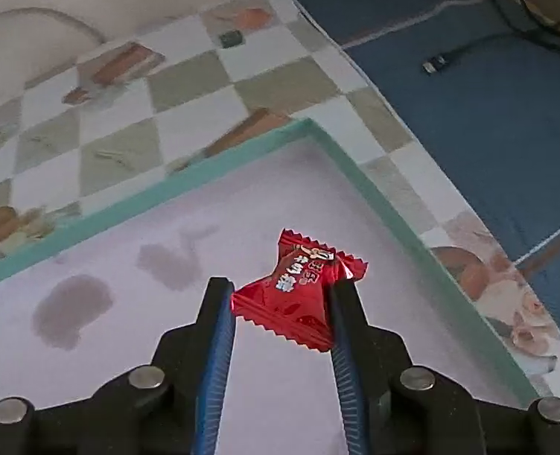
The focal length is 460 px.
1. What's the z-distance of the spot at pixel (504, 63) from the camera (cm)? A rough figure will do.
30 cm
2. What's the range from the camera to the spot at pixel (471, 231) (cm)? A rough figure will do.
23 cm
3. Need the closer of the spot at pixel (554, 38) and the spot at pixel (121, 355) to the camera.
the spot at pixel (121, 355)
